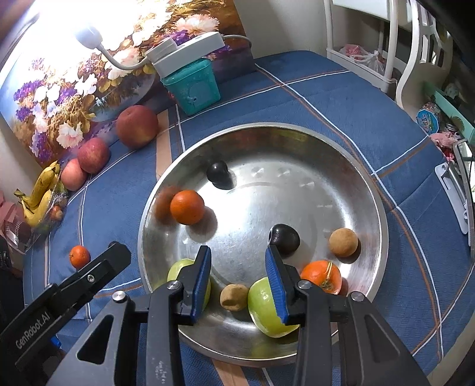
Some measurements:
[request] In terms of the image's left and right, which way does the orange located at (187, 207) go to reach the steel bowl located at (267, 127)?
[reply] right
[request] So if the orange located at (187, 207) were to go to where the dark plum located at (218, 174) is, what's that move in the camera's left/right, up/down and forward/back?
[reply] right 2.7 centimetres, then up 3.6 centimetres, then forward 2.9 centimetres
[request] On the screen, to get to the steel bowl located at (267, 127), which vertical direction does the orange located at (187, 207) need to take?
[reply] up
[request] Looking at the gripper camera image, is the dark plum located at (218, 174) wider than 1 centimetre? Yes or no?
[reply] yes
